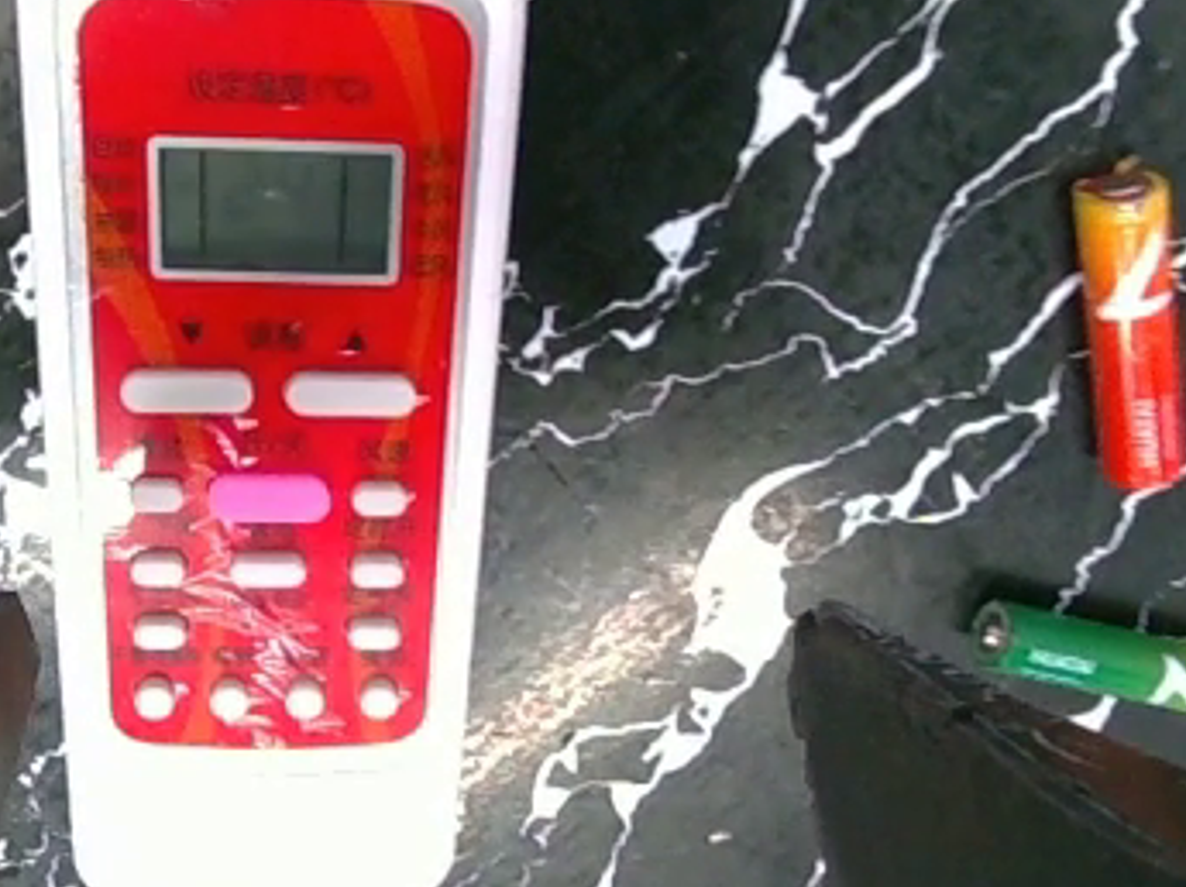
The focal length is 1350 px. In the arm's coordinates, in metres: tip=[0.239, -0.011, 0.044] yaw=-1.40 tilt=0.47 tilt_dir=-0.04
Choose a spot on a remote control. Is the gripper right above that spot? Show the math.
Remote control: pixel (269, 445)
Where the gripper would land: (390, 552)
Offset right in the picture ≈ -0.015 m
Offset up in the picture ≈ 0.015 m
Picture right, in the arm's axes = (cos(yaw), sin(yaw)) = (cos(-1.40), sin(-1.40)) = (0.170, -0.985)
Picture up, in the arm's axes = (-sin(yaw), cos(yaw)) = (0.985, 0.170)
Move = offset right * picture right + offset up * picture up = -0.015 * (0.170, -0.985) + 0.015 * (0.985, 0.170) = (0.012, 0.017) m
New position = tip + move = (0.239, -0.011) + (0.012, 0.017) = (0.251, 0.006) m
Distance to move = sqrt(0.012^2 + 0.017^2) = 0.021 m
Lined up (within 0.02 m)? 0.021 >= 0.02, so no
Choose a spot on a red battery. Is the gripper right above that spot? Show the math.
Red battery: pixel (1129, 328)
Where the gripper would land: (390, 552)
Offset right in the picture ≈ 0.096 m
Offset up in the picture ≈ 0.025 m
Picture right, in the arm's axes = (cos(yaw), sin(yaw)) = (cos(-1.40), sin(-1.40)) = (0.170, -0.985)
Picture up, in the arm's axes = (-sin(yaw), cos(yaw)) = (0.985, 0.170)
Move = offset right * picture right + offset up * picture up = 0.096 * (0.170, -0.985) + 0.025 * (0.985, 0.170) = (0.041, -0.090) m
New position = tip + move = (0.239, -0.011) + (0.041, -0.090) = (0.280, -0.101) m
Distance to move = sqrt(0.041^2 + (-0.090)^2) = 0.099 m
Lined up (within 0.02 m)? 0.099 >= 0.02, so no
